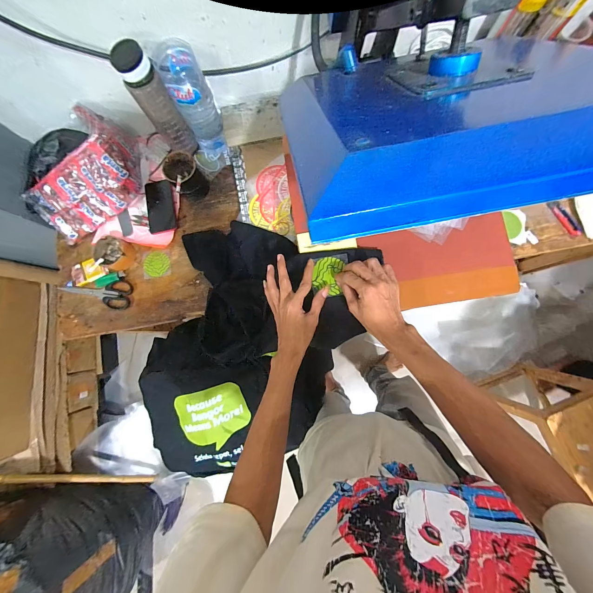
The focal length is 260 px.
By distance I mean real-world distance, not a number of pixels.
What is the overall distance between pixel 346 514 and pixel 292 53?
0.84m

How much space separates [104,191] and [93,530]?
41.57 inches

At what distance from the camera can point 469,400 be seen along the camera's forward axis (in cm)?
32.9

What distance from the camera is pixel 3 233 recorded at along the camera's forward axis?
1030 millimetres

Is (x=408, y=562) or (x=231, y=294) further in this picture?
(x=231, y=294)

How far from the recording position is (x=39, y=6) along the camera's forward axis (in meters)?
0.50

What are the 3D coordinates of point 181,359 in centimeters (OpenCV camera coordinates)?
(-28.4, 15.7, 64.7)

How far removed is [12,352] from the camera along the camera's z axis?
87.7cm

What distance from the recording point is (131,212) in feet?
2.33

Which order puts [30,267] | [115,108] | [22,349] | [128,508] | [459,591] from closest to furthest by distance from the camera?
[459,591], [115,108], [22,349], [128,508], [30,267]

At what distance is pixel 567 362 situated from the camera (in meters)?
1.20

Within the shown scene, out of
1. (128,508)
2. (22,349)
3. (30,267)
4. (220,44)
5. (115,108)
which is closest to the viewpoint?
(220,44)

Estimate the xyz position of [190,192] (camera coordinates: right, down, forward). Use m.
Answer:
(-0.284, -0.279, 0.701)

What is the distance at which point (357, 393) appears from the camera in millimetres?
1228

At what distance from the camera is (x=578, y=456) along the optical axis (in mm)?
729

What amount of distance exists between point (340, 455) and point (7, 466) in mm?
1136

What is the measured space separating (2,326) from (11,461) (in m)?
0.44

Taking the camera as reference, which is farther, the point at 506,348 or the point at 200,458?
the point at 506,348

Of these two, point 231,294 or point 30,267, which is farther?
point 30,267

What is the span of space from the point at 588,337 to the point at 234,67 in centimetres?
179.0

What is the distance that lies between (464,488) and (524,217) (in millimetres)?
624

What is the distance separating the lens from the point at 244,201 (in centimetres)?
65.8

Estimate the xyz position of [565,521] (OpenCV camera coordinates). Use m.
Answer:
(0.252, 0.211, 0.245)
